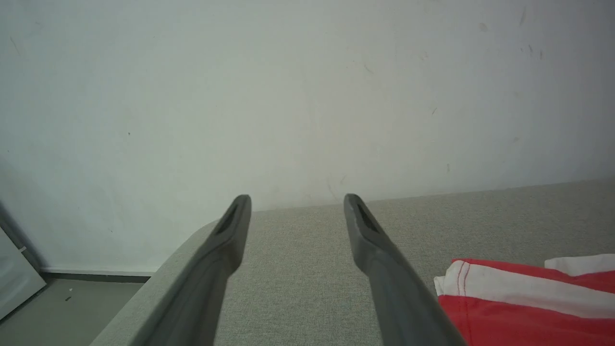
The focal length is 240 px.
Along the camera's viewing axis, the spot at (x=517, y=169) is 44.4 centimetres out.
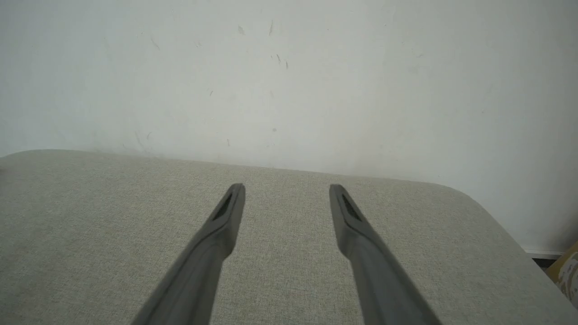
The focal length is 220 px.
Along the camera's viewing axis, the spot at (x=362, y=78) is 43.2 centimetres out.
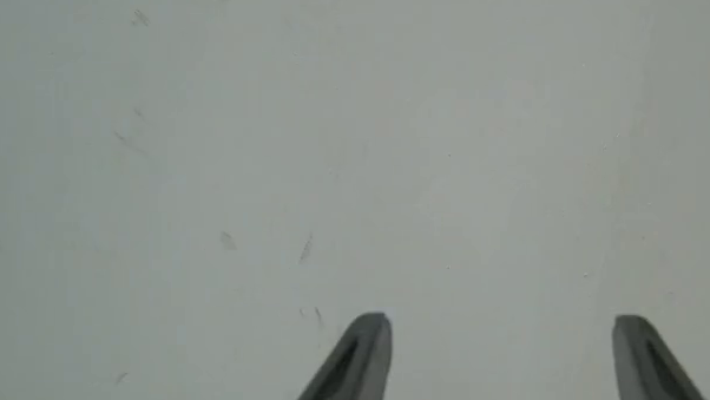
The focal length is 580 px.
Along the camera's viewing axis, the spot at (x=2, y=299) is 49.1 centimetres out.
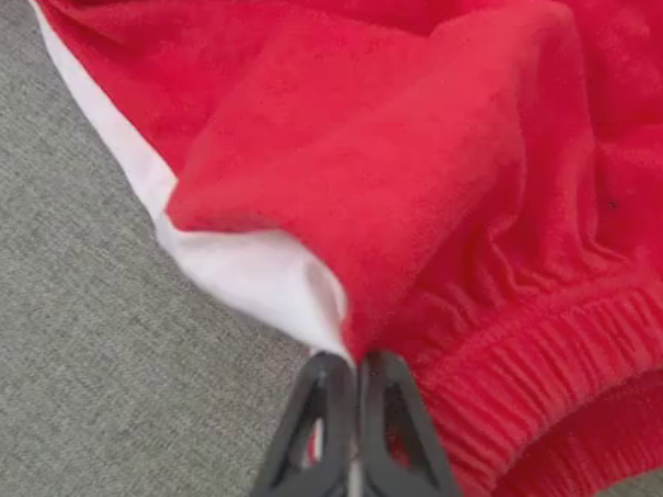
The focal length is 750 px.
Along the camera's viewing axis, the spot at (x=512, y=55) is 14.1 centimetres out.
